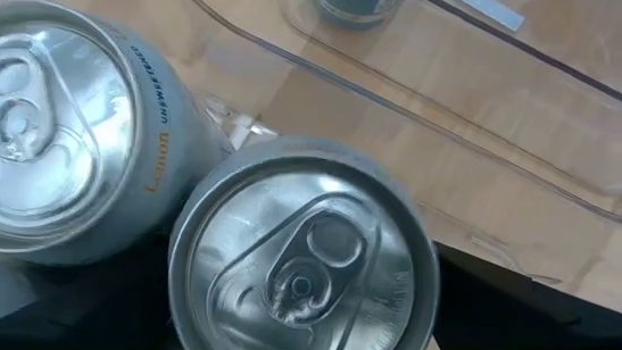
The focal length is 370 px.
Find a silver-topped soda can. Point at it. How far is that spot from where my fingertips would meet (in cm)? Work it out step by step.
Where the fingertips would meet: at (299, 254), depth: about 11.0 cm
Silver-topped soda can: at (304, 269), depth: about 7.9 cm
Forward = object depth - fingertip depth = 7.9 - 11.0 = -3.1 cm
Right of the fingertips: about -0.2 cm
Down from the fingertips: about -0.2 cm
Total distance = sqrt(forward^2 + right^2 + down^2) = sqrt((-3.1)^2 + (-0.2)^2 + (-0.2)^2) = 3.1 cm
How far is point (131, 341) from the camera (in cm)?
7.4
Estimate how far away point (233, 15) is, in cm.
20.6
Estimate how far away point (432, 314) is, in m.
0.080
